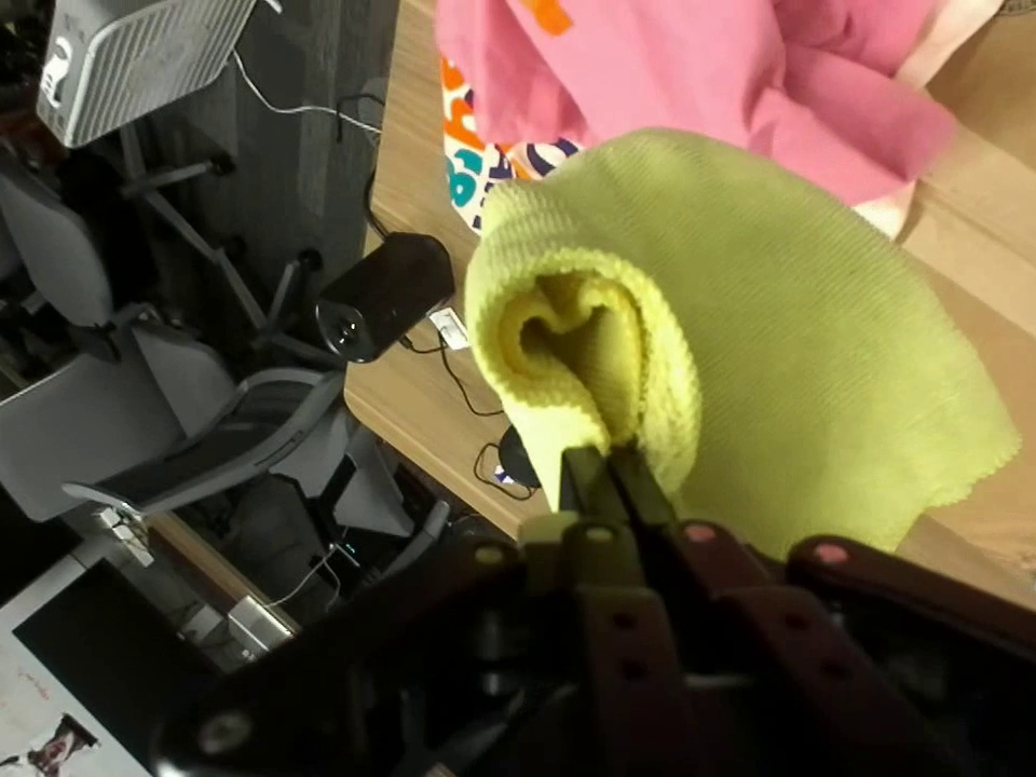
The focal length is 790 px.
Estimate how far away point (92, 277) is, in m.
2.344
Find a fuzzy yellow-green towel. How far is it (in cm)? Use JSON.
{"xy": [704, 322], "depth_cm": 16.5}
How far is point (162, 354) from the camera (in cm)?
244.9
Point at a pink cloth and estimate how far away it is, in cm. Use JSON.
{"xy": [762, 73], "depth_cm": 31.5}
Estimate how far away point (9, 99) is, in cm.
275.2
